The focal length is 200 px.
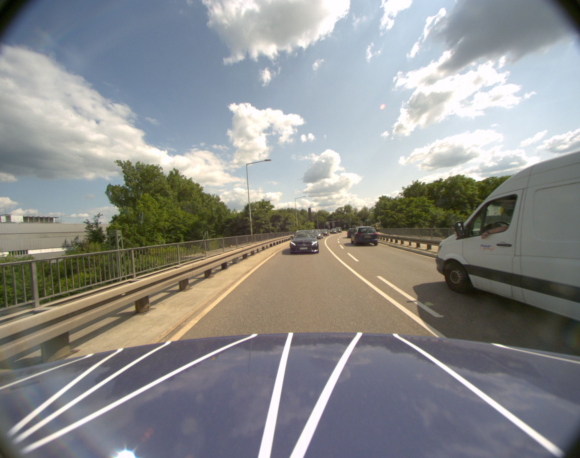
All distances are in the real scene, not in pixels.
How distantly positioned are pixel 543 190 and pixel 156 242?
163ft

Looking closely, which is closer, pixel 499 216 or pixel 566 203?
pixel 566 203

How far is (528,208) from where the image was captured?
11.3 ft

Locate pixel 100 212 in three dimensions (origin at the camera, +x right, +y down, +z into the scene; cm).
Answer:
(-5802, -569, 6183)

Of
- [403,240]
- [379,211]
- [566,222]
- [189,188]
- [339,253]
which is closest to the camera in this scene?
[566,222]

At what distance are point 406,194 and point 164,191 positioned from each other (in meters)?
79.6

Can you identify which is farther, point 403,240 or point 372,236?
point 372,236

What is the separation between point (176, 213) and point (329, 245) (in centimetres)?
4006

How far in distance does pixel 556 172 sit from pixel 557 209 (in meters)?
0.55

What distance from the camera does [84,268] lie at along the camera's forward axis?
5306mm

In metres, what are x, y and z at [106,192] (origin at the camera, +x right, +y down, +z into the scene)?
(-54.59, -11.43, 60.09)

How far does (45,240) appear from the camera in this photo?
71.5m

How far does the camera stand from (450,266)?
4794 millimetres

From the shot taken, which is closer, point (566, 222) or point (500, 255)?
point (566, 222)

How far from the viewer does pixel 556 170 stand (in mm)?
2912

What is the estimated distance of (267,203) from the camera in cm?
4678

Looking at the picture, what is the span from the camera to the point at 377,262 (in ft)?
32.4

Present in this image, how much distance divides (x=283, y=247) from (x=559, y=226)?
1576 cm

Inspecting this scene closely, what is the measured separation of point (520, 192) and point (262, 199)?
1818 inches

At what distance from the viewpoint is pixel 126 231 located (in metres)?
36.9

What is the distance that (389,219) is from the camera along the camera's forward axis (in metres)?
52.7

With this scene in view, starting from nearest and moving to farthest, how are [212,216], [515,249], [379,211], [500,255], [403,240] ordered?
[515,249], [500,255], [403,240], [212,216], [379,211]

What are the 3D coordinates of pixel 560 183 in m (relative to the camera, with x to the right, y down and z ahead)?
(3.73, -0.67, 2.82)
